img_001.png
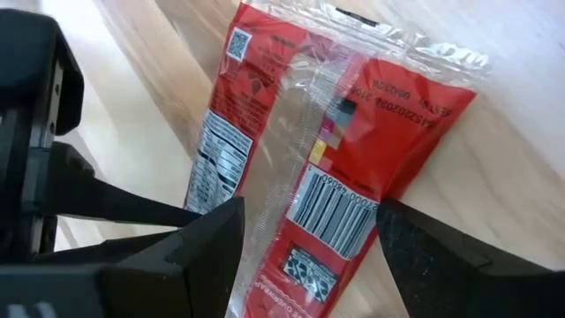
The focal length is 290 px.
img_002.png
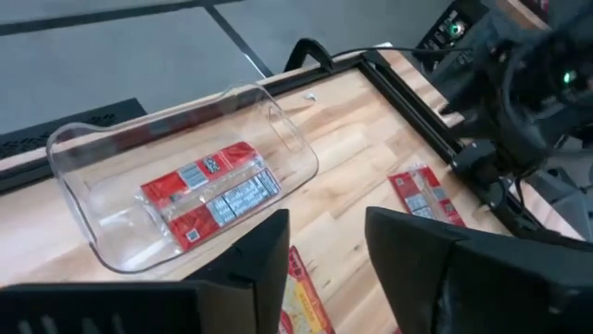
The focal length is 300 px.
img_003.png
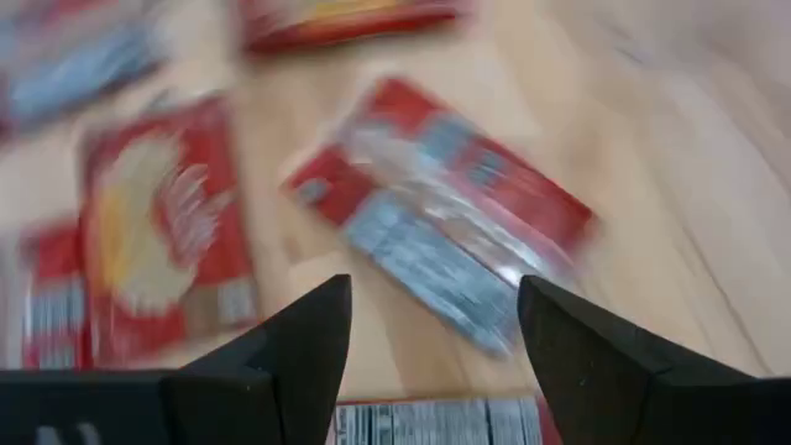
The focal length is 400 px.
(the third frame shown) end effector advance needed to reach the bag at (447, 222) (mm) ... 126
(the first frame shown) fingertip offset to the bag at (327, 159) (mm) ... right by 7, up by 16, forward by 10
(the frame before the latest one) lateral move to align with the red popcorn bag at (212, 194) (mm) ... left by 132
